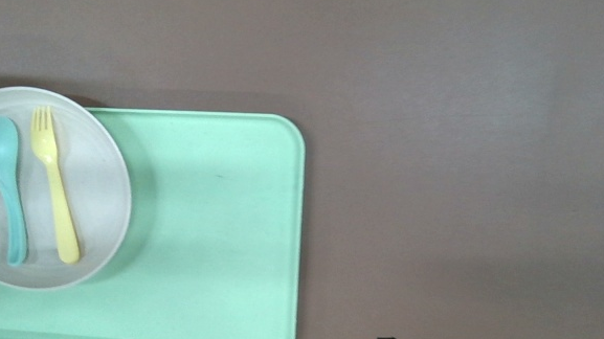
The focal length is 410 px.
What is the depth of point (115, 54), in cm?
39.1
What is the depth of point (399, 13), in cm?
36.4
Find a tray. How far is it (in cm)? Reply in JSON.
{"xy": [220, 241], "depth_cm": 41.0}
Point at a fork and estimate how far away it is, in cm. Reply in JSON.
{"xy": [57, 199], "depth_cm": 40.4}
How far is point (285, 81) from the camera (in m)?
0.382
